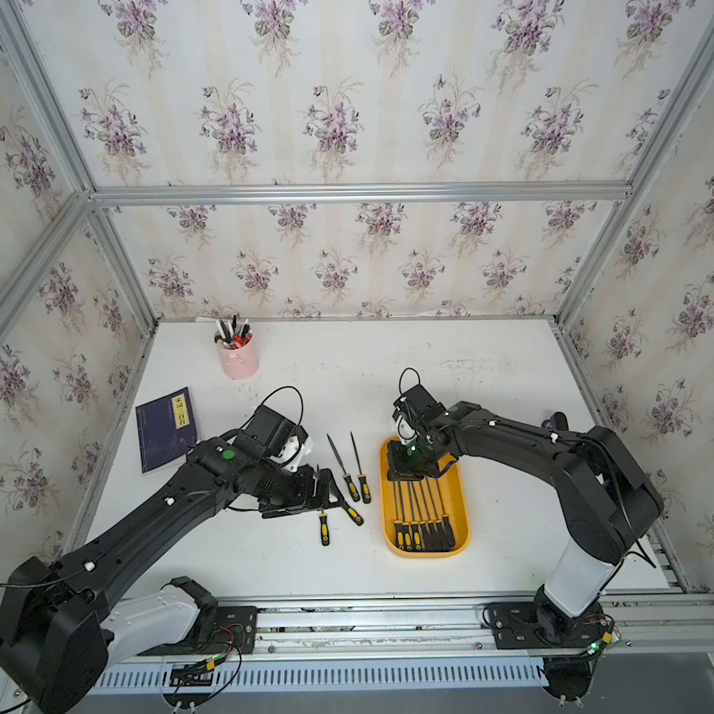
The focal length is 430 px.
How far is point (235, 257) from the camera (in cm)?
111.9
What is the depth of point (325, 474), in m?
0.70
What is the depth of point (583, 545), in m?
0.51
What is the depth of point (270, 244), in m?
1.09
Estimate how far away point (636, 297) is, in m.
1.01
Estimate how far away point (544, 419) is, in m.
1.02
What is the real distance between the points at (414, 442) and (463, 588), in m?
0.28
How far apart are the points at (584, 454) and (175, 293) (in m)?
1.06
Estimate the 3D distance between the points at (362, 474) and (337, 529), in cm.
12.6
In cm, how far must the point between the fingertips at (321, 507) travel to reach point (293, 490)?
10.5
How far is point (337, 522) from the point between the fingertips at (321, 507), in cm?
12.5
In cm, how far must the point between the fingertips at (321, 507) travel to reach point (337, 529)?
12.6
